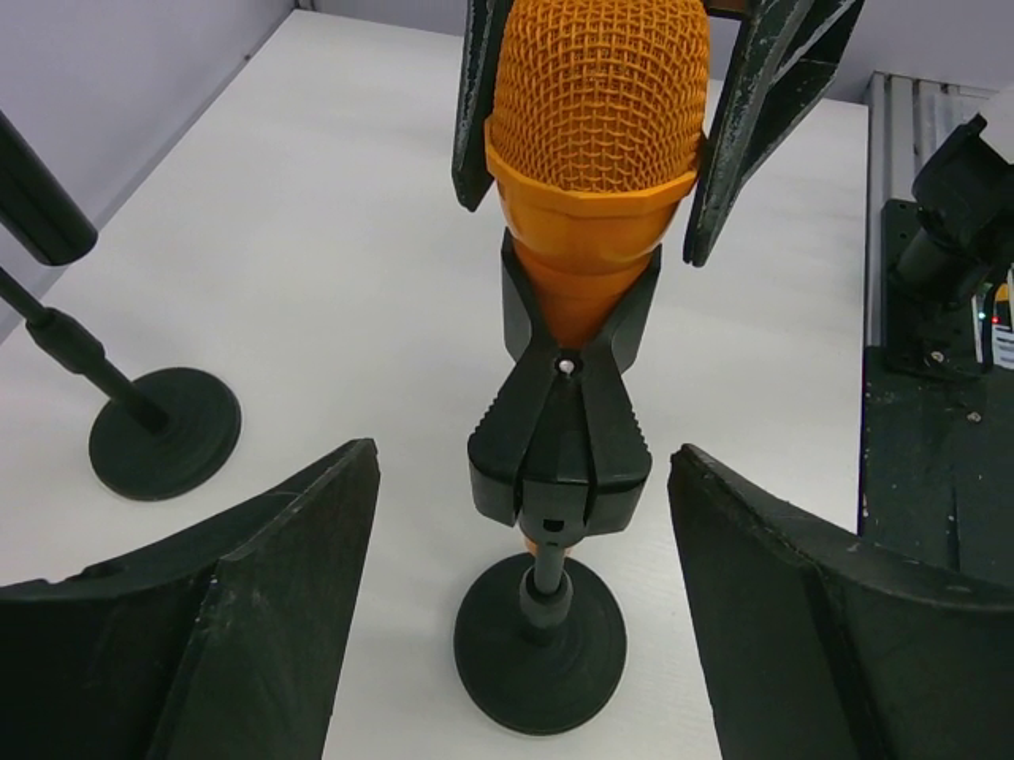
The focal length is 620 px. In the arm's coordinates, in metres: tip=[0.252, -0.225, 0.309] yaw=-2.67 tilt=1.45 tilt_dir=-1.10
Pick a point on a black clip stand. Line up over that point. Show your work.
Black clip stand: pixel (558, 452)
Spot straight below the gripper: (518, 460)
Offset right in the image ≈ 0.010 m
Offset up in the image ≈ -0.007 m
Image right, in the arm's axes = (cos(yaw), sin(yaw)) = (cos(-2.67), sin(-2.67)) = (-0.891, -0.454)
Image up, in the arm's axes = (-sin(yaw), cos(yaw)) = (0.454, -0.891)
Move = offset right × image right + offset up × image up = 0.010 × (-0.891, -0.454) + (-0.007) × (0.454, -0.891) = (-0.012, 0.002) m
Target = tip + move = (0.252, -0.225) + (-0.012, 0.002) = (0.240, -0.223) m
Distance to move = √((-0.012)² + 0.002²) = 0.012 m
Lined up to begin with (within 0.02 m)? 0.012 < 0.02, so yes
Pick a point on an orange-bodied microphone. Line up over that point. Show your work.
Orange-bodied microphone: pixel (593, 127)
Spot straight below the gripper: (518, 460)
Offset right in the image ≈ 0.017 m
Offset up in the image ≈ 0.036 m
Image right, in the arm's axes = (cos(yaw), sin(yaw)) = (cos(-2.67), sin(-2.67)) = (-0.891, -0.454)
Image up, in the arm's axes = (-sin(yaw), cos(yaw)) = (0.454, -0.891)
Move = offset right × image right + offset up × image up = 0.017 × (-0.891, -0.454) + 0.036 × (0.454, -0.891) = (0.001, -0.040) m
Target = tip + move = (0.252, -0.225) + (0.001, -0.040) = (0.253, -0.265) m
Distance to move = √(0.001² + (-0.040)²) = 0.040 m
Lined up to begin with (within 0.02 m)? 0.040 ≥ 0.02, so no
